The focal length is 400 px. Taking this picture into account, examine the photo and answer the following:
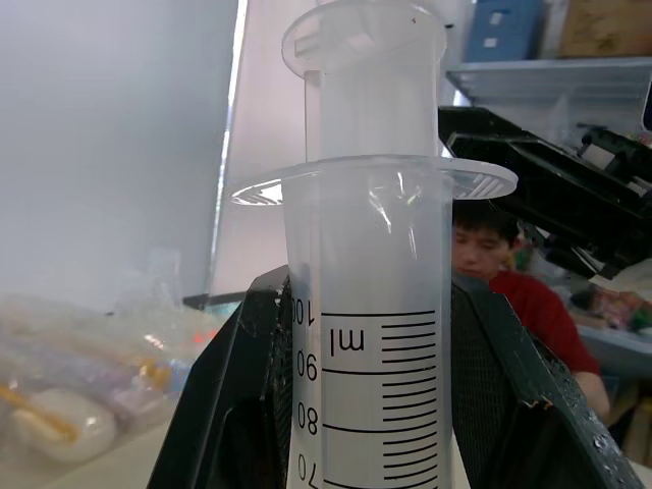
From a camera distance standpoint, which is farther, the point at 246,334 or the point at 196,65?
the point at 196,65

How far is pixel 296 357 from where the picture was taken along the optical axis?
0.09 metres

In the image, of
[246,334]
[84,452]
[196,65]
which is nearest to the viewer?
[246,334]

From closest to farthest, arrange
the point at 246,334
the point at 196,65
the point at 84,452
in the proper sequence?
the point at 246,334, the point at 84,452, the point at 196,65

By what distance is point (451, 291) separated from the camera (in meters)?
0.09

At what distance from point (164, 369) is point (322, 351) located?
358 millimetres

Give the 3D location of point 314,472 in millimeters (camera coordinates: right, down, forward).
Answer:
(-3, 48, 84)

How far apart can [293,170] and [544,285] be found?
1.05m

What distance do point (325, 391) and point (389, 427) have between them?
0.01 meters

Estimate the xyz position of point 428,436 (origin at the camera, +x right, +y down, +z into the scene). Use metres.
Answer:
(0.021, 0.038, 0.081)

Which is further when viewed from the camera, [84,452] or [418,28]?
[84,452]

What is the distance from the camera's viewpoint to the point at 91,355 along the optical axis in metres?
0.37

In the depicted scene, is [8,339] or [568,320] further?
[568,320]

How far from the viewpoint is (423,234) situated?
0.267 ft

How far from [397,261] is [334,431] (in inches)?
1.45

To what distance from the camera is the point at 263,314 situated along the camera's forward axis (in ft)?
0.25

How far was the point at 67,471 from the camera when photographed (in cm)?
30.8

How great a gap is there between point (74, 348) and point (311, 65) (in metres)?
0.39

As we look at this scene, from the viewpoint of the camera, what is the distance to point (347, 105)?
0.09 meters

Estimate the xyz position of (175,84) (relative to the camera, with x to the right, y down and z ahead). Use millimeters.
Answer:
(-299, -326, 792)

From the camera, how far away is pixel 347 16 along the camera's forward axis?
8.7cm

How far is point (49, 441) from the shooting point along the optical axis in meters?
0.30

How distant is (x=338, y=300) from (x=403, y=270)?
0.046 feet
